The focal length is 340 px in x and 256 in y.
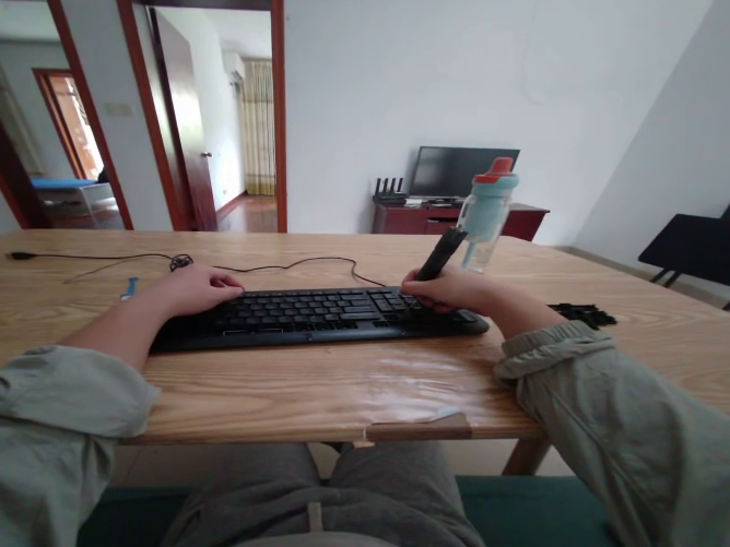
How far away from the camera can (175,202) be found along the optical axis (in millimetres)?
2574

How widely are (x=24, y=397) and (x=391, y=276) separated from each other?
539 mm

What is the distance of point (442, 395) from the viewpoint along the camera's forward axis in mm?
309

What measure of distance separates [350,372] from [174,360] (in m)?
0.184

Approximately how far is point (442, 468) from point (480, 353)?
0.289m

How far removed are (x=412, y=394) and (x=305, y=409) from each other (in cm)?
10.1

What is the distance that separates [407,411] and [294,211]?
2.549m

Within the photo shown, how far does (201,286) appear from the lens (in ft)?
1.137

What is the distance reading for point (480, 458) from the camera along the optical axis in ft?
2.348

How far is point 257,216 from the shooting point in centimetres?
561.1

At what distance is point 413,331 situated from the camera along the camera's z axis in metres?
0.418

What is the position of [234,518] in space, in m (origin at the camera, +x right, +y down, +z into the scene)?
(-0.147, 0.369, 0.317)

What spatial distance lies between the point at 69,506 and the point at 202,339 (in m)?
0.210

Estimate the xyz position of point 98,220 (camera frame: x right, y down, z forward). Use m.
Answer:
(-3.824, -1.033, 4.529)

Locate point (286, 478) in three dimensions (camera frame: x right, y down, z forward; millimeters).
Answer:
(-108, 379, 413)

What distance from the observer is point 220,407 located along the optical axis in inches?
10.26

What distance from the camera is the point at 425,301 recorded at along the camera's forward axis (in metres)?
0.444

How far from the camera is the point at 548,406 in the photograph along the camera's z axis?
0.275 meters
